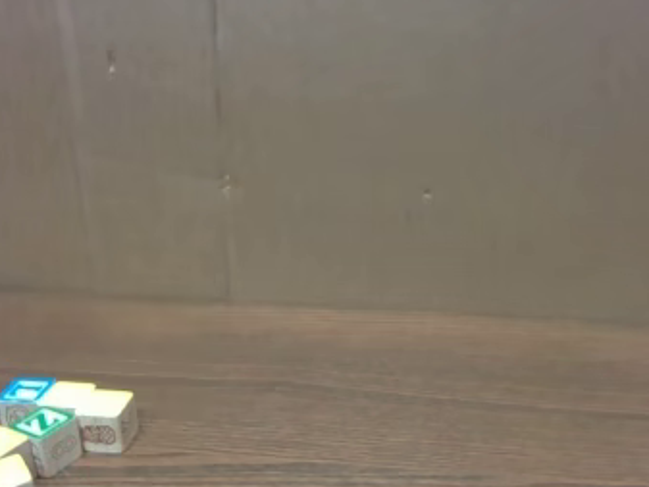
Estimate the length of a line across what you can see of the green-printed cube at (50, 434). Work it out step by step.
Actual span ~ 4.0 cm
Edges: (37, 410), (66, 464)
Span in the image = sqrt((66 - 37)**2 + (464 - 410)**2) = 61 px
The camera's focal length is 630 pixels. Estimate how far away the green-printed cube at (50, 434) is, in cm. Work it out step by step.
Distance = focal length * actual span / span in the image = 630 * 4.0 / 61 = 41.3 cm
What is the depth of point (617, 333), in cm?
59.8
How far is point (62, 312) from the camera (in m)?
0.625
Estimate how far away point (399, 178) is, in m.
0.583
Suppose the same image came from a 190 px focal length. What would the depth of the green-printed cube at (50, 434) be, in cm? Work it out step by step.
Distance = focal length * actual span / span in the image = 190 * 4.0 / 61 = 12.5 cm
